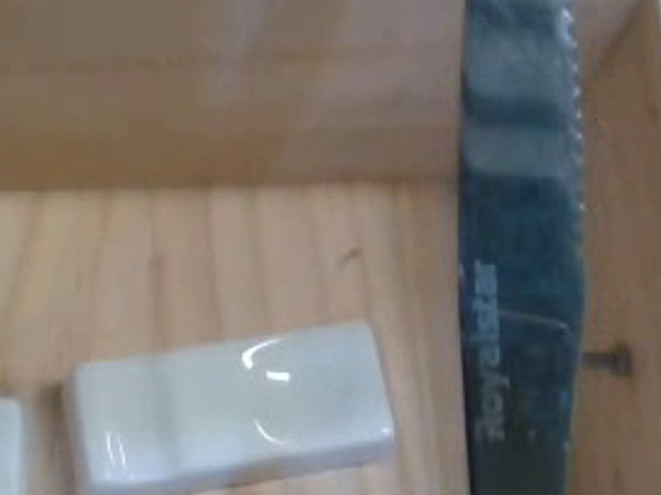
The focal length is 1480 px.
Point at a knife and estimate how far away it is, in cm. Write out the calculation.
Position in the image: (520, 170)
Endpoints: (458, 213), (581, 211)
Size in the image = √((581 - 458)² + (213 - 211)²) = 123 px
Actual size ≈ 1.4 cm
Distance from the camera = focal length × actual size / size in the image = 1480 × 1.4 / 123 = 16.8 cm
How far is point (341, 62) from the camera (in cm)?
33.7
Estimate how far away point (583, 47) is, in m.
0.331
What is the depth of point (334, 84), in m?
0.344
